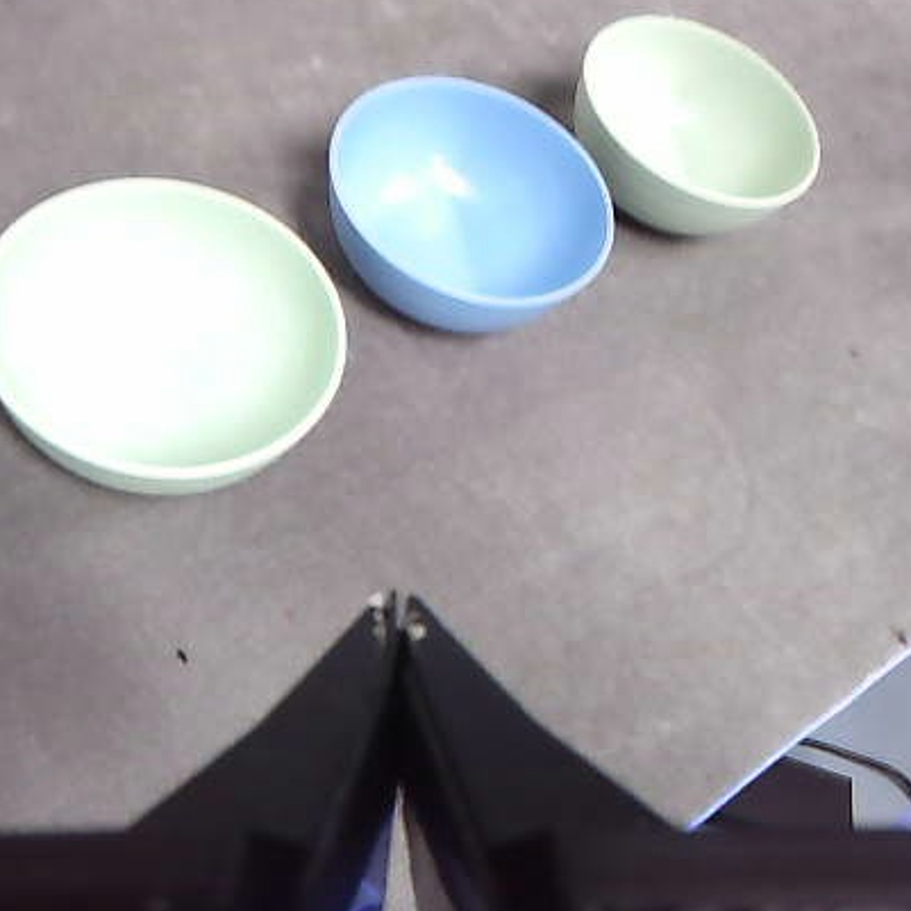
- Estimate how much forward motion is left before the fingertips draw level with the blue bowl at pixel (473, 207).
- 41.5 centimeters or so.
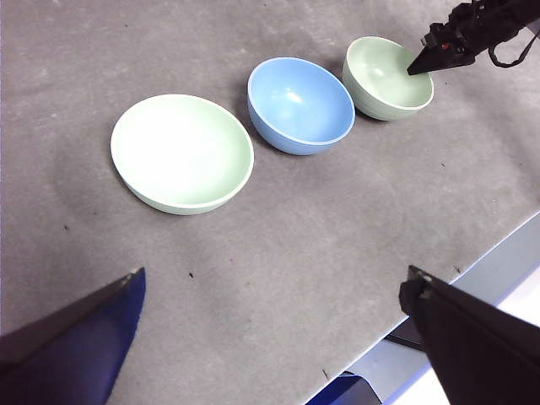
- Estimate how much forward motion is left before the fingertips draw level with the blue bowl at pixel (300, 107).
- 41.3 centimeters or so.
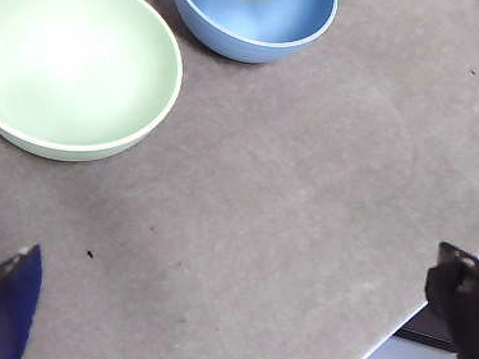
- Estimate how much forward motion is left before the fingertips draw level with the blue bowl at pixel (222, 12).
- 38.4 centimeters or so.
